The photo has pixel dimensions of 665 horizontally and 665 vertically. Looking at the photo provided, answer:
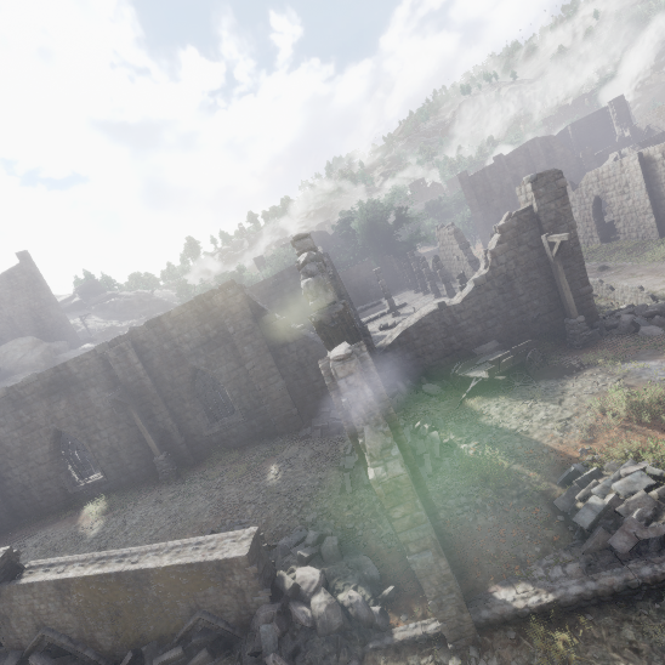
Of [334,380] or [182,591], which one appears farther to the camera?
[182,591]

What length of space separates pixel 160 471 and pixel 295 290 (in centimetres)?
1430

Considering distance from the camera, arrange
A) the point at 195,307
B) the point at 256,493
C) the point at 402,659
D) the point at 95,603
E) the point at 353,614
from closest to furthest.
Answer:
the point at 402,659 < the point at 353,614 < the point at 95,603 < the point at 256,493 < the point at 195,307

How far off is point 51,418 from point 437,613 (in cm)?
1892

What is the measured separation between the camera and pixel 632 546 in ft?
24.4

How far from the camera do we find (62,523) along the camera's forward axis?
16931 mm

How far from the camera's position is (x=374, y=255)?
4526 cm

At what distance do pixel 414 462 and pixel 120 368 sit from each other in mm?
14839

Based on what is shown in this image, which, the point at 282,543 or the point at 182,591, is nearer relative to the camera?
the point at 182,591

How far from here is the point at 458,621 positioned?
706cm

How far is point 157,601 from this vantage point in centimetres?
852

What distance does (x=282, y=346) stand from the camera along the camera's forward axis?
1769cm

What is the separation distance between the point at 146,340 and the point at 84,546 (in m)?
8.39

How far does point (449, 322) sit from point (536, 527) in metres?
10.1

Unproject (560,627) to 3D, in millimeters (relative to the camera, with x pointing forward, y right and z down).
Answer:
(6910, 4126, 5375)

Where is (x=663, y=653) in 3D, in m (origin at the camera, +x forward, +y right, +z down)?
(6.15, 5.33, 5.19)

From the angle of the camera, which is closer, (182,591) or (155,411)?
(182,591)

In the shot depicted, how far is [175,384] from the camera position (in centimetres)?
1794

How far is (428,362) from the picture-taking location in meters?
17.8

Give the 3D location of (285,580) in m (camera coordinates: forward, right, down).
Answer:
(8.78, -1.09, 5.77)

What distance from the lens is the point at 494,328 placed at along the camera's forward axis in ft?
57.9

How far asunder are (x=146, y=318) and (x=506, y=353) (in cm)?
5299

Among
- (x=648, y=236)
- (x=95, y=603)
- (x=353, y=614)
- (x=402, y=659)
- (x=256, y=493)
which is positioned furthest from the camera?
(x=648, y=236)
